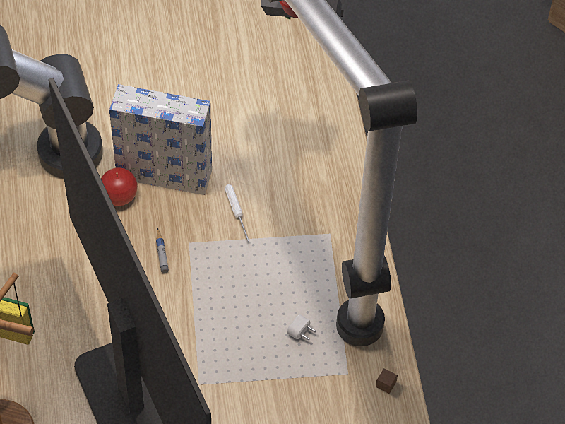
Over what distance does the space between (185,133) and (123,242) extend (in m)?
0.52

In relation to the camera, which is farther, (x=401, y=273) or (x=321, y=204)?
(x=401, y=273)

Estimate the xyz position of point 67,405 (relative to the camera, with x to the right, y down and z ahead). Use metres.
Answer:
(-0.355, 0.319, 2.660)

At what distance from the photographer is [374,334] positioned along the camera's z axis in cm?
271.1

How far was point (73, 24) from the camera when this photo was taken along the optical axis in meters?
3.11

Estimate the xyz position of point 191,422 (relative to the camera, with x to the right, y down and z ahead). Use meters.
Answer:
(-0.126, 0.292, 2.240)

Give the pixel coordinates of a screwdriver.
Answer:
(235, 205)

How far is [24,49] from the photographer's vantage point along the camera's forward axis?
3.08 meters

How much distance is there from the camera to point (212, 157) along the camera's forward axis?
9.664 feet

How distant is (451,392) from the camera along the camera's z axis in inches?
141.11

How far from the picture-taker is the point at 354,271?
2.59 meters

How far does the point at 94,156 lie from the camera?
9.510 ft

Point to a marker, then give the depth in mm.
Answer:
[162,253], 2812 mm

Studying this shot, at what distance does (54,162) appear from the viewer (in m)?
2.89

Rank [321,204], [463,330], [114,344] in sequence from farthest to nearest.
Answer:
[463,330]
[321,204]
[114,344]

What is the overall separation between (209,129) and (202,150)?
1.73 inches

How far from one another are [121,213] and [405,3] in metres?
1.57

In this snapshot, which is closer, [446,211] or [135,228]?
[135,228]

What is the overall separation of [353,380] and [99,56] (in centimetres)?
83.2
